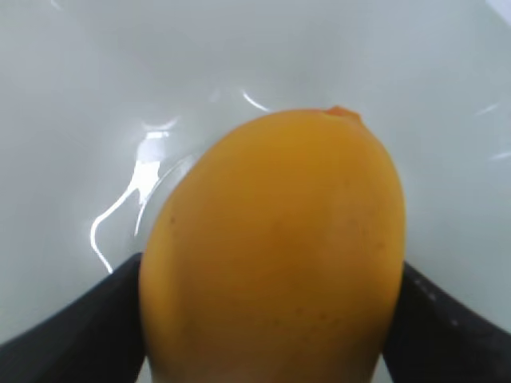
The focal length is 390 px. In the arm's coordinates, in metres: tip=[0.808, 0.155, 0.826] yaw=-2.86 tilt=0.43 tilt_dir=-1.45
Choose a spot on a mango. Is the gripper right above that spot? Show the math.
Mango: at (276, 247)
Where the gripper would land: (264, 292)
Error right in the picture ≈ -0.002 m
Error up in the picture ≈ 0.018 m
Picture right, in the arm's axes = (cos(yaw), sin(yaw)) = (cos(-2.86), sin(-2.86)) = (-0.961, -0.278)
Picture up, in the arm's axes = (-sin(yaw), cos(yaw)) = (0.278, -0.961)
Move = error right * picture right + error up * picture up = -0.002 * (-0.961, -0.278) + 0.018 * (0.278, -0.961) = (0.007, -0.017) m
New position = tip + move = (0.808, 0.155) + (0.007, -0.017) = (0.815, 0.138) m
Length of the move = sqrt(0.007^2 + (-0.017)^2) = 0.018 m
Lined up (within 0.02 m)? 0.018 < 0.02, so yes
